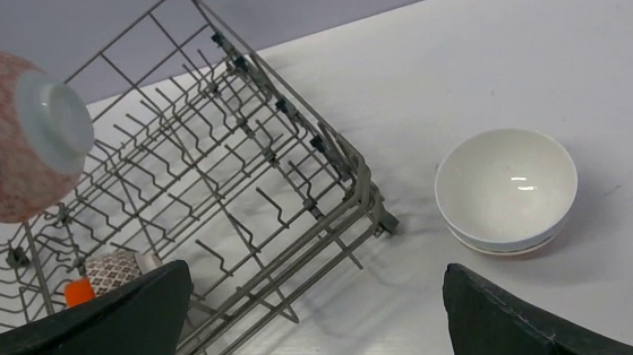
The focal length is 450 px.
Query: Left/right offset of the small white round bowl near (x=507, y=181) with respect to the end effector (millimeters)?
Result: 181 mm to the right.
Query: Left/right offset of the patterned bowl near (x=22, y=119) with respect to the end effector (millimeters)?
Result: 177 mm to the left.
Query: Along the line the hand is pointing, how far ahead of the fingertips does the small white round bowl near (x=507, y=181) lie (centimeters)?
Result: Around 23.3 cm.
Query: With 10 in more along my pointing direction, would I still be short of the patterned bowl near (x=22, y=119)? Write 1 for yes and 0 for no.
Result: 0
